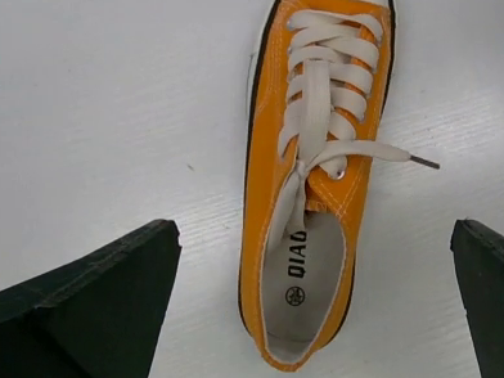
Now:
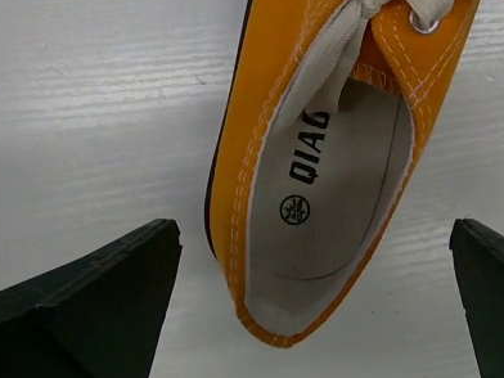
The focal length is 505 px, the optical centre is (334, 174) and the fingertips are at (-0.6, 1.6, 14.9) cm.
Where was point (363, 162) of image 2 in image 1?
[332, 260]
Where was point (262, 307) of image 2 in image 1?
[278, 351]
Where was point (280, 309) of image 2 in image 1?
[290, 353]
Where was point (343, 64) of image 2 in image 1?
[298, 204]
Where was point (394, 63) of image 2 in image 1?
[324, 198]
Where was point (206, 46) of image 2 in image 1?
[226, 205]
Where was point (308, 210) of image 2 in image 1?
[304, 295]
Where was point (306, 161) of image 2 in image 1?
[297, 263]
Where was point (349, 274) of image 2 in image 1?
[323, 323]
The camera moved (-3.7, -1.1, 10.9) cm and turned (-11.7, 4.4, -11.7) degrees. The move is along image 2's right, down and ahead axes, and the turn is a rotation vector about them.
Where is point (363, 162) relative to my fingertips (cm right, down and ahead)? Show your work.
Same point in image 1: (332, 260)
Lens distortion: small
Without the rotation = (332, 260) rotated by (11.7, -4.4, 11.7) degrees = (287, 151)
Shift in x = 287 - 363 = -76 px
Pixels from centre = 287 - 334 = -47 px
Depth = (focal length · move right - pixels from centre · move ahead) / shift = (505 · (-3.7) - (-47) · 10.9) / (-76) = (-1868.5 - (-512.3)) / (-76) = -1356.2 / (-76) = 17.8 cm
Right of the camera = (x - centre x) · depth / focal length = (363 - 334) · 17.8 / 505 = 1.0 cm
Down from the camera = (y - centre y) · depth / focal length = (162 - 174) · 17.8 / 505 = -0.4 cm
Offset = (right, down, depth) - fingertips = (1.0, -0.4, 17.8) - (-0.6, 1.6, 14.9) = (1.6, -2.0, 2.9) cm
Between the fingers? no
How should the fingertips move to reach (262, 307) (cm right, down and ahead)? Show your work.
Same point in image 1: (278, 351)
Lens distortion: small
Without the rotation = (278, 351) rotated by (11.7, -4.4, 11.7) degrees = (218, 226)
Shift in y = 226 - 307 = -81 px
Pixels from centre = 226 - 174 = 52 px
Depth = (focal length · move down - pixels from centre · move ahead) / shift = (505 · (-1.1) - 52 · 10.9) / (-81) = (-555.5 - 566.8) / (-81) = -1122.3 / (-81) = 13.9 cm
Right of the camera = (x - centre x) · depth / focal length = (262 - 334) · 13.9 / 505 = -2.0 cm
Down from the camera = (y - centre y) · depth / focal length = (307 - 174) · 13.9 / 505 = 3.7 cm
Offset = (right, down, depth) - fingertips = (-2.0, 3.7, 13.9) - (-0.6, 1.6, 14.9) = (-1.4, 2.1, -1.0) cm
Between the fingers? yes
